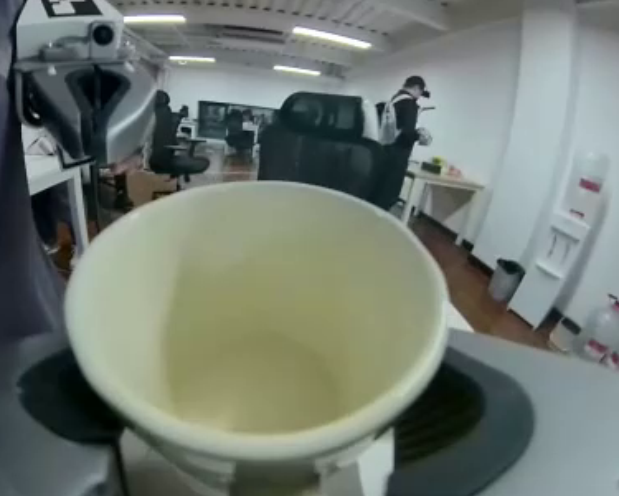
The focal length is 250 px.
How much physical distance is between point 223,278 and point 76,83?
0.572 feet

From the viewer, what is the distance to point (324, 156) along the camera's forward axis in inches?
35.96

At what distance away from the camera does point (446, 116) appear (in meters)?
2.85

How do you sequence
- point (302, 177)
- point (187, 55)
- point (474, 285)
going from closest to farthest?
point (302, 177), point (474, 285), point (187, 55)

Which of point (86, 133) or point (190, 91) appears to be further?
point (190, 91)

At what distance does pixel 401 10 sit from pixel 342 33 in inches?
54.44

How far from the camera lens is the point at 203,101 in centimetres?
425.4

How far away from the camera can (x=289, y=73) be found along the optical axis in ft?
14.25

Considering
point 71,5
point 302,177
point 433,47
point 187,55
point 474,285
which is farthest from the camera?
point 187,55

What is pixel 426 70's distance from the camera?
3.02m

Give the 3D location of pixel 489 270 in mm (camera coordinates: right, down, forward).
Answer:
(1826, 281, 2380)

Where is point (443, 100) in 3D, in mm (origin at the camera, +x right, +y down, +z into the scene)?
(1872, -1865, 2852)

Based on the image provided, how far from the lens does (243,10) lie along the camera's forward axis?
282.2 cm

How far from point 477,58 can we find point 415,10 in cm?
100.6

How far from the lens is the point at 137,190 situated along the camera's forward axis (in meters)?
2.65

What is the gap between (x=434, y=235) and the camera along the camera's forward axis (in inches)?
119.05

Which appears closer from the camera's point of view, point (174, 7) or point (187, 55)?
point (174, 7)

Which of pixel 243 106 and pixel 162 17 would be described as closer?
pixel 162 17

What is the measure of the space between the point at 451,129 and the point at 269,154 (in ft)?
9.61

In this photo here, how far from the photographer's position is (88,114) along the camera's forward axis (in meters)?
0.09

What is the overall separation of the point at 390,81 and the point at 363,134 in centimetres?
413.1

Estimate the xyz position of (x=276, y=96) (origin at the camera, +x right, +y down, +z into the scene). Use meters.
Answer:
(-0.607, -3.116, 4.525)

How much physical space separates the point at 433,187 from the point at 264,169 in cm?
298.3
